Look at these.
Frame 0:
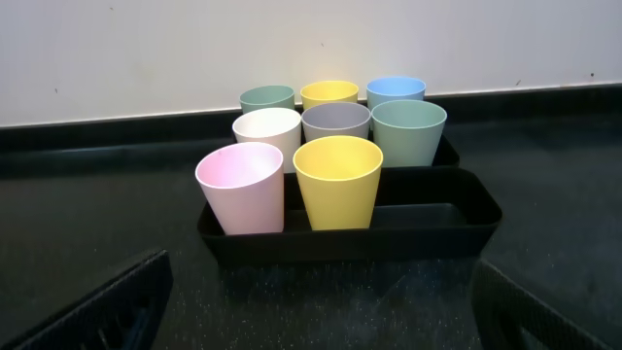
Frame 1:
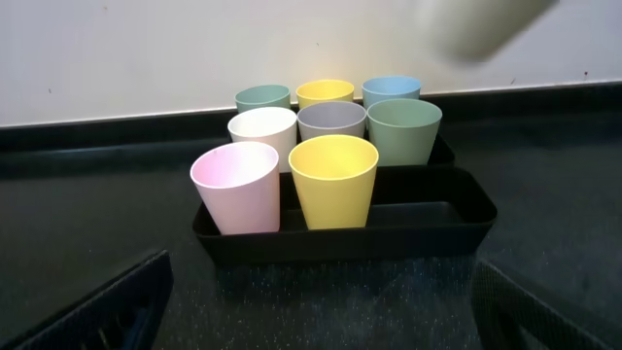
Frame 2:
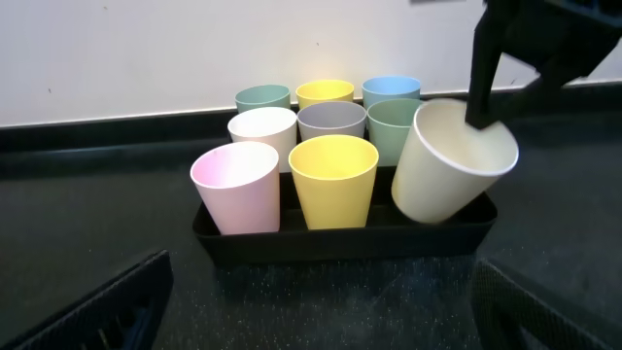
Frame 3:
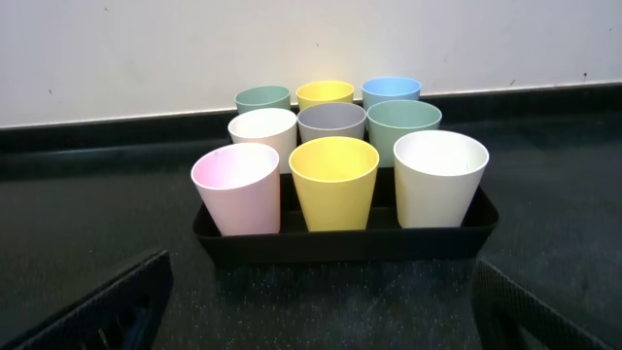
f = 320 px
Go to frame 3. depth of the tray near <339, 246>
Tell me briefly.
From where the picture was taken, the tray near <339, 246> is about 273 millimetres away.
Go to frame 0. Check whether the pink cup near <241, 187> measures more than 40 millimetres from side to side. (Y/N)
Y
